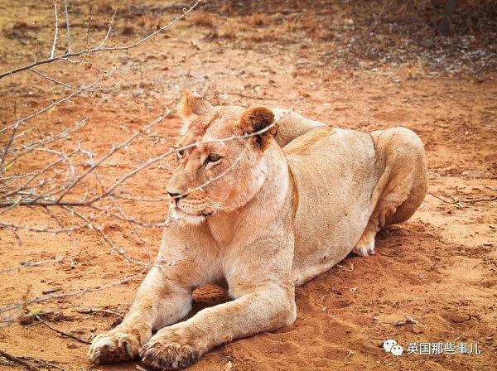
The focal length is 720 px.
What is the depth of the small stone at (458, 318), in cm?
428.5
